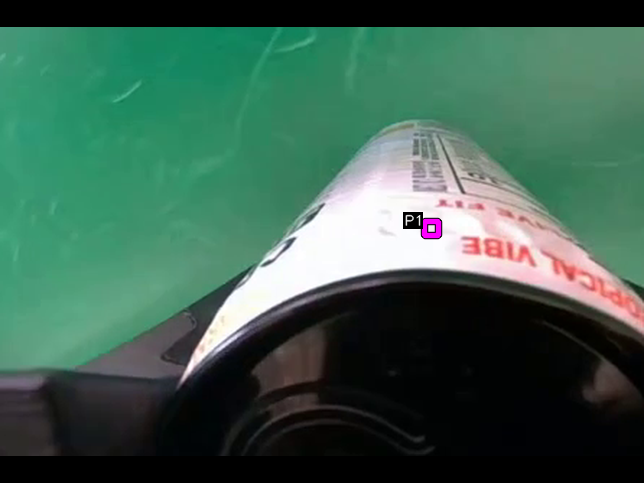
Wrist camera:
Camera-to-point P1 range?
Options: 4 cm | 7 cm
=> 7 cm
